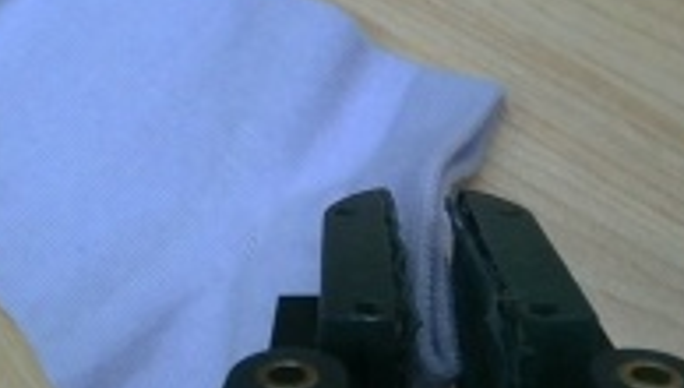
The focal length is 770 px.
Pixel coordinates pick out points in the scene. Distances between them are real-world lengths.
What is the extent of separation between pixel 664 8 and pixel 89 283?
0.116 metres

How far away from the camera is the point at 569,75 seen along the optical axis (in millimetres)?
143

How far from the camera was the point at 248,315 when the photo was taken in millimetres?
105

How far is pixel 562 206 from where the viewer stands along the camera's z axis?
0.433ft

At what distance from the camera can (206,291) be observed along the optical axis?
0.373 ft

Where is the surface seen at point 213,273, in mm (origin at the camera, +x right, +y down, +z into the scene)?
(-19, 12, 115)

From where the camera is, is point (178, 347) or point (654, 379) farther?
point (178, 347)

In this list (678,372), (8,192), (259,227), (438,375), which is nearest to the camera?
(678,372)

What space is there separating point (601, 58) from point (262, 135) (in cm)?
6.6

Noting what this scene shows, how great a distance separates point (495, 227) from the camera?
93 millimetres

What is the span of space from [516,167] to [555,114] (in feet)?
0.044

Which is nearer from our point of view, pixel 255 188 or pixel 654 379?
pixel 654 379

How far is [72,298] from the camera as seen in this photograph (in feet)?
0.397

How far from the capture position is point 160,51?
0.154 meters

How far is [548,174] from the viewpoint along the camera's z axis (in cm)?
13.5

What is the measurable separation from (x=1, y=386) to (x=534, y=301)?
0.100 meters

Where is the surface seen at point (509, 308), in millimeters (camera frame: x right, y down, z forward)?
(17, 12, 77)

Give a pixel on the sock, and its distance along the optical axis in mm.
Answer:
[100, 114], 147 mm
